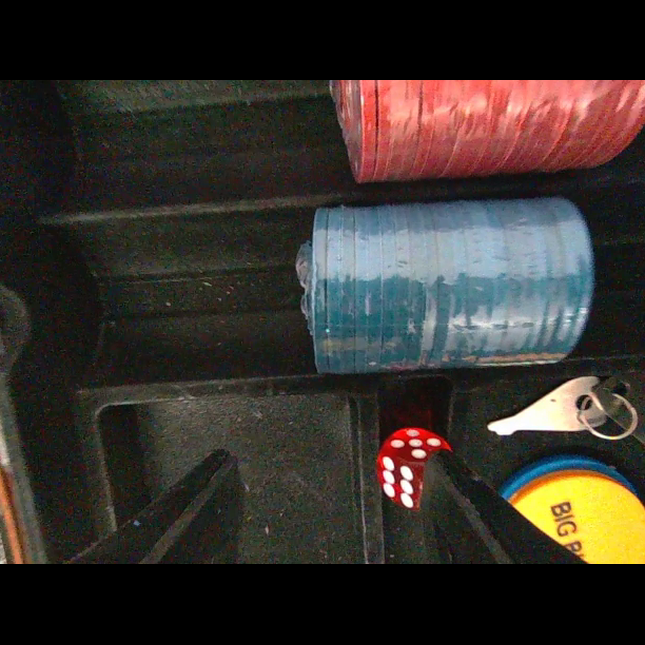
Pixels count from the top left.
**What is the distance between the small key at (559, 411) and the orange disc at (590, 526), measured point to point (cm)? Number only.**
3.6

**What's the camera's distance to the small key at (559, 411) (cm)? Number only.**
12.3

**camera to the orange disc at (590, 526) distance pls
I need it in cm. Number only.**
12.3

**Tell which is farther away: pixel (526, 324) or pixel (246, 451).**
pixel (246, 451)

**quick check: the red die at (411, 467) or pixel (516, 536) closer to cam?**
pixel (516, 536)

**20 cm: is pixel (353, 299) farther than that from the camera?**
Nope.

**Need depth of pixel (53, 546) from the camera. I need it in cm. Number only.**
10.5

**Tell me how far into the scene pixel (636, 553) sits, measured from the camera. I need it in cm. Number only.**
12.4

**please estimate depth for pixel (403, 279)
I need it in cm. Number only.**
8.0

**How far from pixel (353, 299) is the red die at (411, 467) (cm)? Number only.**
5.1

